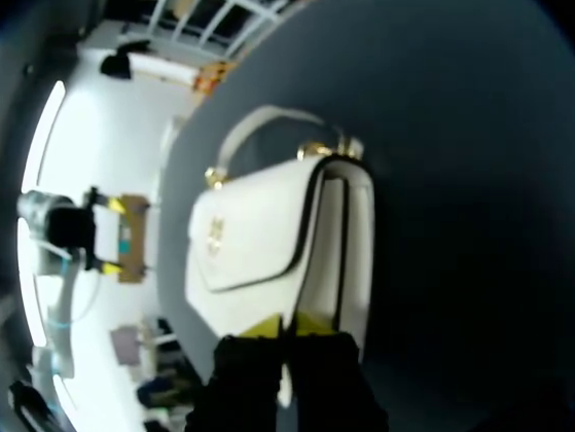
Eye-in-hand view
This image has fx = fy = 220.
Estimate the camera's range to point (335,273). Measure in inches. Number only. 4.6
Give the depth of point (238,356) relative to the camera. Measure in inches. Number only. 2.8
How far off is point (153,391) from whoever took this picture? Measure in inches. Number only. 60.3
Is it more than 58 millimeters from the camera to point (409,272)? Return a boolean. true
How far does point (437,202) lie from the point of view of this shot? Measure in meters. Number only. 0.102
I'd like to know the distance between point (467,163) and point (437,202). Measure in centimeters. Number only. 3.0
